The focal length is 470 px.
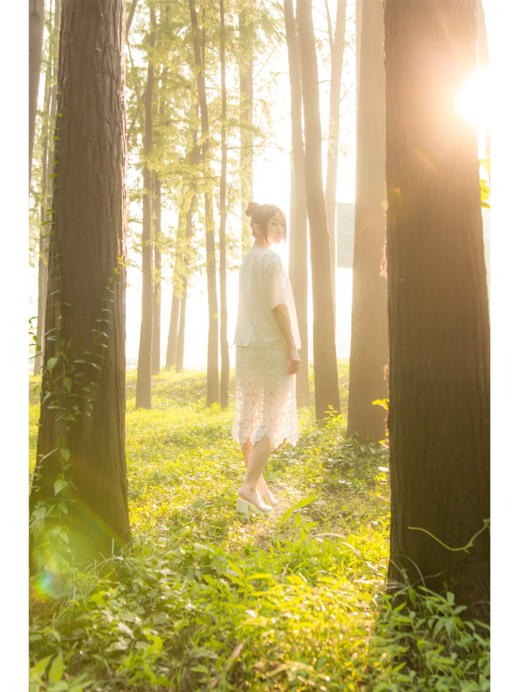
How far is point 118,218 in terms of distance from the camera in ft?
9.02

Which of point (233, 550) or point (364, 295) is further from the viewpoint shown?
point (364, 295)

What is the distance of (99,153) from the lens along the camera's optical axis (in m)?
2.67

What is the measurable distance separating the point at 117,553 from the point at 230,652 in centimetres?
97

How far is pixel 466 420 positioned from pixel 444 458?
0.63 feet

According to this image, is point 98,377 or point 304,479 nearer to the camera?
point 98,377

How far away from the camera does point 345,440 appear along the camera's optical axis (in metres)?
5.40

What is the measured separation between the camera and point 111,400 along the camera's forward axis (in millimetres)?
2633

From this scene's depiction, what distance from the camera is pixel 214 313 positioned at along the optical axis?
34.7 feet

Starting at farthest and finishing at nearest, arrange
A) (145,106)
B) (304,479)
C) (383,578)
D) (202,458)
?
(145,106)
(202,458)
(304,479)
(383,578)

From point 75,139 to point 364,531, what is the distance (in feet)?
9.79

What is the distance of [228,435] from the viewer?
277 inches

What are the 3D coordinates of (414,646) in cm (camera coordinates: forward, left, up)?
(184, -61, -117)

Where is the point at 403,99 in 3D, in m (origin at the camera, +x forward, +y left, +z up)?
(2.13, -0.65, 1.11)

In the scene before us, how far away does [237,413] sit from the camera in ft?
12.9

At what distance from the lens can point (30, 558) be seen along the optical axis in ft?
7.61

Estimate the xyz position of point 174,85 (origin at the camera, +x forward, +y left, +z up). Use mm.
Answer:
(11164, 2008, 6165)

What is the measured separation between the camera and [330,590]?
2.11 metres

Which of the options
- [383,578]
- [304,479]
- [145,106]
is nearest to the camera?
[383,578]

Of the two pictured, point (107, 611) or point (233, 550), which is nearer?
point (107, 611)

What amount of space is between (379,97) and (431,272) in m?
4.74

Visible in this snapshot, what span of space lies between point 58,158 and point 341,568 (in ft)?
8.90

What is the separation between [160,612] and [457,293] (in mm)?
1908
